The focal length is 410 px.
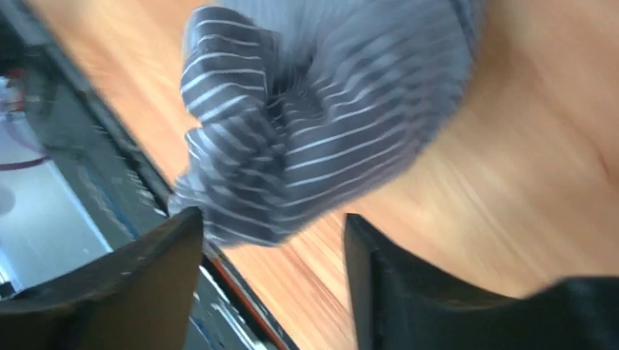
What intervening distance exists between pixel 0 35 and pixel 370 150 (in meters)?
0.50

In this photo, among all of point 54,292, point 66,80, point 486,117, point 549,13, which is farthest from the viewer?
point 66,80

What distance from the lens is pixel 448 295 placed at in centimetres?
7.1

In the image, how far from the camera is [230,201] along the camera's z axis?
0.490 ft

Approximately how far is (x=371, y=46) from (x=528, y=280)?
14.9cm

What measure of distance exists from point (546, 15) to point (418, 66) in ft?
0.21

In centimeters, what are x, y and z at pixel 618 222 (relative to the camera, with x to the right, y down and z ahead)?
(13.9, 2.1, 19.0)

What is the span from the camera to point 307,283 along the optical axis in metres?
0.31

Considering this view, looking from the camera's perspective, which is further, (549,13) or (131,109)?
(131,109)

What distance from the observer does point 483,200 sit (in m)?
0.22

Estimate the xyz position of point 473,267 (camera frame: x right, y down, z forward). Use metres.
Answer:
(0.091, 0.052, 0.234)

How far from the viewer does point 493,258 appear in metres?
0.23

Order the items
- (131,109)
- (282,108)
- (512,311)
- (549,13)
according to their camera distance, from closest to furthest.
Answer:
(512,311) < (282,108) < (549,13) < (131,109)

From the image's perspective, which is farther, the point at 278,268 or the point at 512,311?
the point at 278,268

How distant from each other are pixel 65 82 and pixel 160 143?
0.16 metres

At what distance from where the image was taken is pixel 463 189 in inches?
8.85

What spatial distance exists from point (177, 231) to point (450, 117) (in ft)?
0.52

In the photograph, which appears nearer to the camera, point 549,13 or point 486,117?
point 549,13

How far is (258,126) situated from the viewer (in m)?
0.15

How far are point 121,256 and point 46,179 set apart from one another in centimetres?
51.4

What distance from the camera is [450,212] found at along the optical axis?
23.2cm

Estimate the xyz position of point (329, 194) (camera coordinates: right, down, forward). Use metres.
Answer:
(0.007, 0.007, 0.159)

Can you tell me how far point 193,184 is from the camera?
0.488 feet
